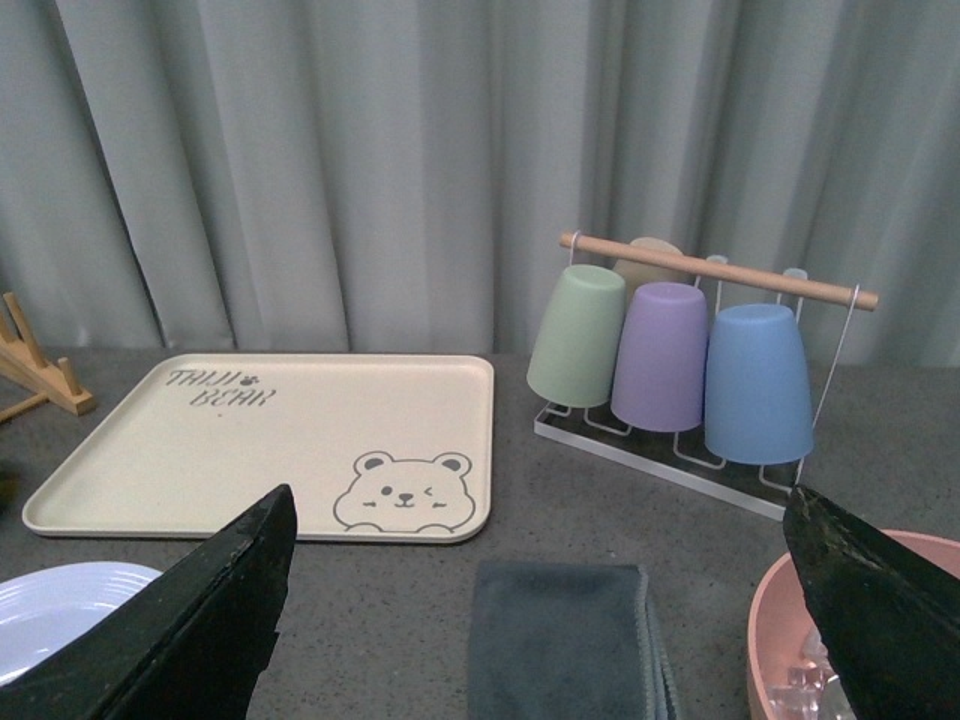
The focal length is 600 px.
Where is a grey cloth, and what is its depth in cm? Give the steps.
Position in the image: (563, 638)
Opposite edges: (468, 640), (660, 640)
Span in pixels = 660 - 468 = 192 px
Actual span: about 12.0 cm
Depth = focal length * actual span / span in pixels = 600 * 12.0 / 192 = 37.5 cm
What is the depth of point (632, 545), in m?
0.453
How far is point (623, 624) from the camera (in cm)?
38.1
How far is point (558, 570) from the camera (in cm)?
41.6
